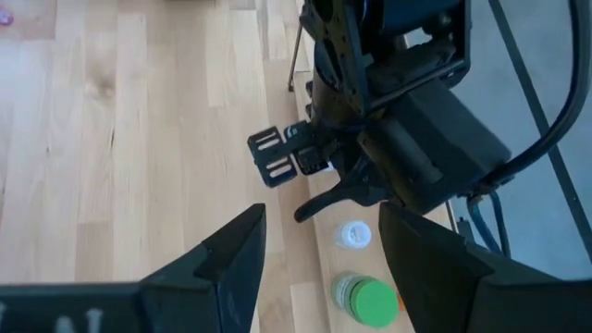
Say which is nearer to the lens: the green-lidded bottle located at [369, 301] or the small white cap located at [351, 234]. Going with the green-lidded bottle.
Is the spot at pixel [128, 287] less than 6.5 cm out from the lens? Yes
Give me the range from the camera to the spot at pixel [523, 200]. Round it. About 146 cm.
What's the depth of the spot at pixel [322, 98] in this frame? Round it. Roughly 21 cm.
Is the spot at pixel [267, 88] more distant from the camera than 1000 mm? No
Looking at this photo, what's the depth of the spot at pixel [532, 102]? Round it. Approximately 163 cm.
